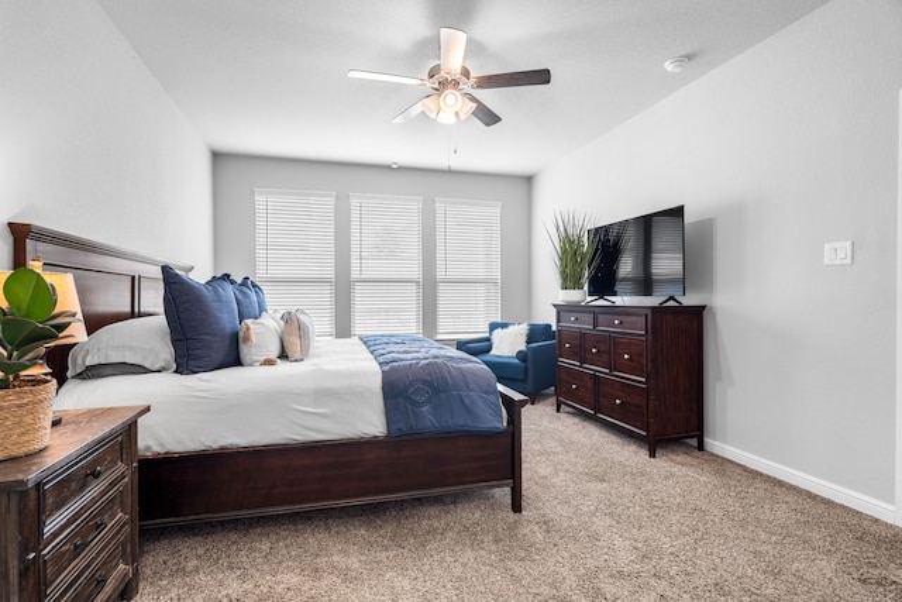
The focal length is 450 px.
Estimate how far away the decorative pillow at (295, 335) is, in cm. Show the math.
Endpoints: (297, 309), (298, 361)
True size ≈ 30.2 cm
Size in the image = √((298 - 297)² + (361 - 309)²) = 52 px
Depth = focal length · true size / size in the image = 450 · 30.2 / 52 = 261.3 cm
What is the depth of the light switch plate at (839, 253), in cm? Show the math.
Endpoints: (823, 253), (852, 253)
True size ≈ 15.7 cm
Size in the image = 852 - 823 = 29 px
Depth = focal length · true size / size in the image = 450 · 15.7 / 29 = 243.6 cm
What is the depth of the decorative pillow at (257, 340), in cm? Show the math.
Endpoints: (263, 314), (263, 365)
True size ≈ 27.0 cm
Size in the image = 365 - 314 = 51 px
Depth = focal length · true size / size in the image = 450 · 27.0 / 51 = 238.2 cm
